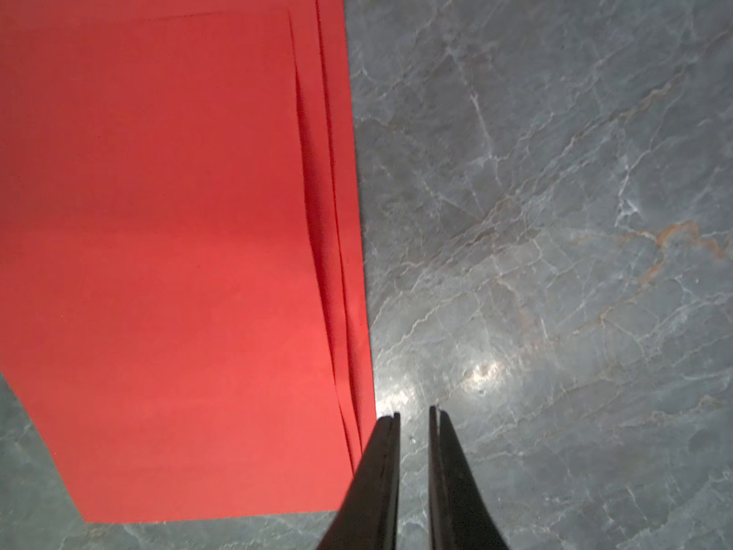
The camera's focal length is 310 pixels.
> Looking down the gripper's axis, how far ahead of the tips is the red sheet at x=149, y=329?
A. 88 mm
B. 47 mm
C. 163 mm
B
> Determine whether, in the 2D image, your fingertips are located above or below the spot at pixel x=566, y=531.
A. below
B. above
B
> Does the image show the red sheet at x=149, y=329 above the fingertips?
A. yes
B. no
A
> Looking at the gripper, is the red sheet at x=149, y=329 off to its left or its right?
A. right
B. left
B
